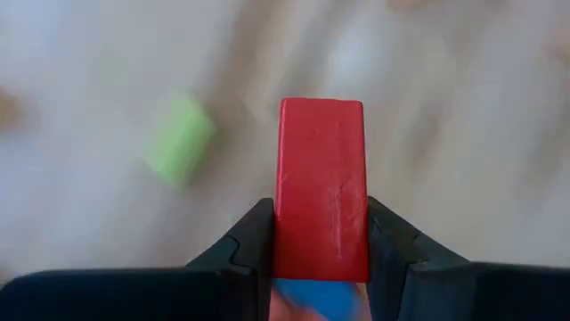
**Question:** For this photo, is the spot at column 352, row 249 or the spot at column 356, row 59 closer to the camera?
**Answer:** spot at column 352, row 249

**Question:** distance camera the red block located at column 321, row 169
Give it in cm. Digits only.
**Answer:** 9.2

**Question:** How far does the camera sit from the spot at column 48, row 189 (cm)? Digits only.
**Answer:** 23.5

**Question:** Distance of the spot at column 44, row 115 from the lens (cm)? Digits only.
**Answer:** 23.3

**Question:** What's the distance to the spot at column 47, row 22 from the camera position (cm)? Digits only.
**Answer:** 23.0

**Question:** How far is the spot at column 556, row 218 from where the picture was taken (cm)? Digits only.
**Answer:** 23.3

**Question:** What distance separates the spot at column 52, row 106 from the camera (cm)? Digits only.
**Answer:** 23.2

